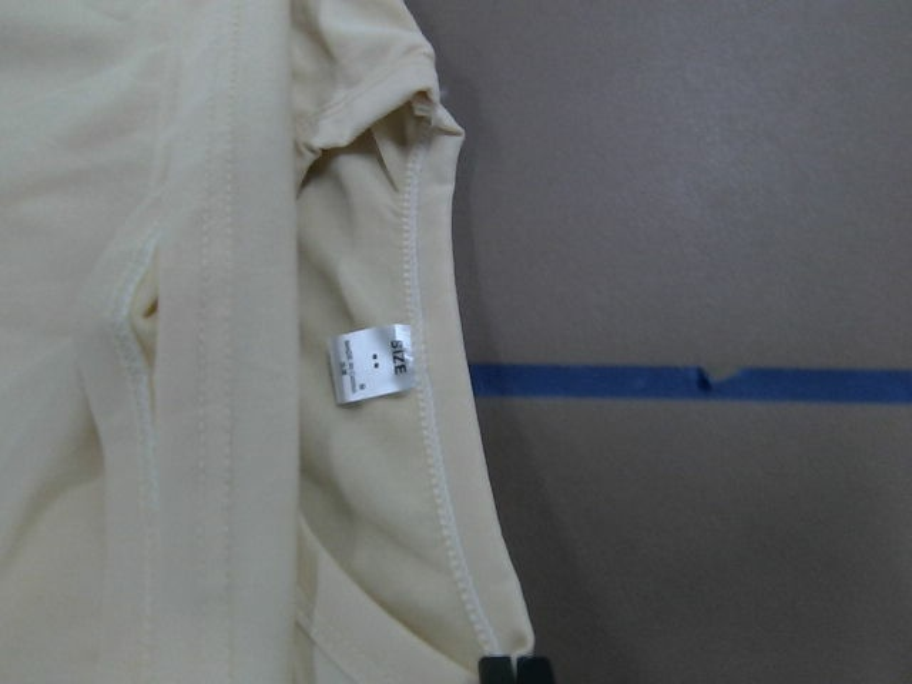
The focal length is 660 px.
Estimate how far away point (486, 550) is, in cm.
17.0
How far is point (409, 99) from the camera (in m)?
0.20
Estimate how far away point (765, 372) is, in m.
0.19
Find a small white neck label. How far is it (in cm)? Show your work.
Location: (372, 364)
Edge pixels: (330, 370), (412, 356)
Span in pixels = sqrt((412 - 330)^2 + (370 - 356)^2) = 83 px
Actual span: about 2.4 cm
Depth = focal length * actual span / span in pixels = 660 * 2.4 / 83 = 19.1 cm
